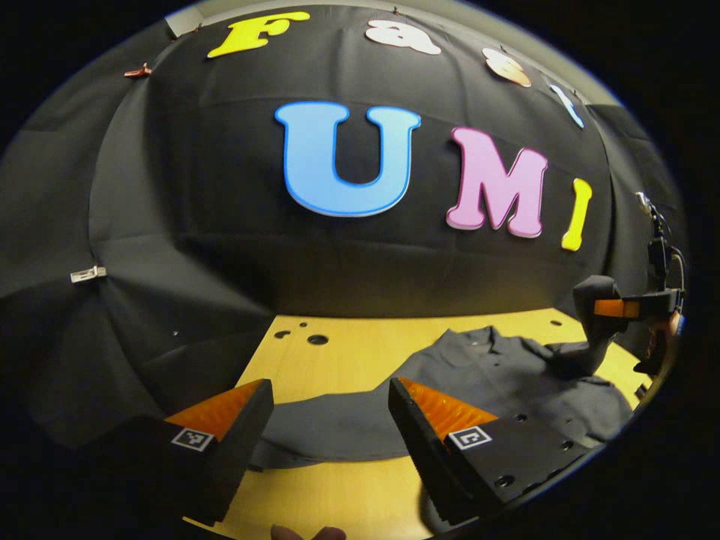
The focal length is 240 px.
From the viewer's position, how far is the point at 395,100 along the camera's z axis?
435mm

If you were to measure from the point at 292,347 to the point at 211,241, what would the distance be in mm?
353

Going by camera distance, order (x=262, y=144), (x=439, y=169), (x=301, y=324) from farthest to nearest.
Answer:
(x=301, y=324), (x=439, y=169), (x=262, y=144)

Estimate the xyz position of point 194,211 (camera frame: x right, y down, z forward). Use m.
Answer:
(-0.393, -0.168, 0.464)

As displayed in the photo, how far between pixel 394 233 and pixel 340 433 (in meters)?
0.49

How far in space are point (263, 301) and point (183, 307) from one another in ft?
0.75

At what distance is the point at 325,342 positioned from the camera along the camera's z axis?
542mm

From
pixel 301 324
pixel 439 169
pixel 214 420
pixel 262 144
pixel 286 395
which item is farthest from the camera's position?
pixel 301 324

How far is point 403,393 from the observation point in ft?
0.41

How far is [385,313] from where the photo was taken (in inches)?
26.84

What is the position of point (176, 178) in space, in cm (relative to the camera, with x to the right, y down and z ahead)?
(-43.1, -26.1, 41.4)

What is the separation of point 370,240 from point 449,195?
240 millimetres

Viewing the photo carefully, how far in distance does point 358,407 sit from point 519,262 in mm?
661

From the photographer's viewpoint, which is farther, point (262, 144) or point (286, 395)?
point (262, 144)

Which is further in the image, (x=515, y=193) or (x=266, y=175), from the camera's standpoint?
(x=515, y=193)

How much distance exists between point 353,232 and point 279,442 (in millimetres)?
504

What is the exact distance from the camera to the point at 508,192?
546 millimetres

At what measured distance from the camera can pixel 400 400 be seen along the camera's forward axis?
122 millimetres

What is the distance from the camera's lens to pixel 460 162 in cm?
51.5

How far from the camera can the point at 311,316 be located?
66.7 cm

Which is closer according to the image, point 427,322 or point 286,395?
point 286,395

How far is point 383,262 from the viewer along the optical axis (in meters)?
0.61

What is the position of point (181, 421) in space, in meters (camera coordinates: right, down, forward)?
(-0.080, 0.082, 0.067)
